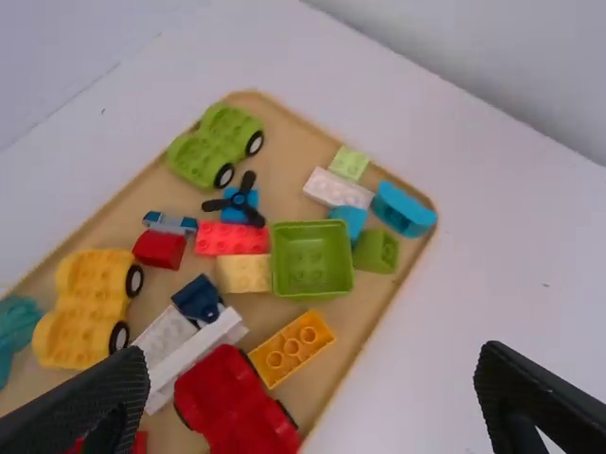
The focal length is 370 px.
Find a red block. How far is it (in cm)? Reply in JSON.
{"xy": [161, 250], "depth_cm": 31.0}
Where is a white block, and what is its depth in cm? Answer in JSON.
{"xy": [325, 186], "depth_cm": 37.1}
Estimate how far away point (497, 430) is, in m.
0.085
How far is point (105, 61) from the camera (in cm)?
42.1
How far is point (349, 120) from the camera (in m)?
0.423
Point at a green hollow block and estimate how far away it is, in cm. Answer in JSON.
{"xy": [377, 248], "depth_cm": 33.0}
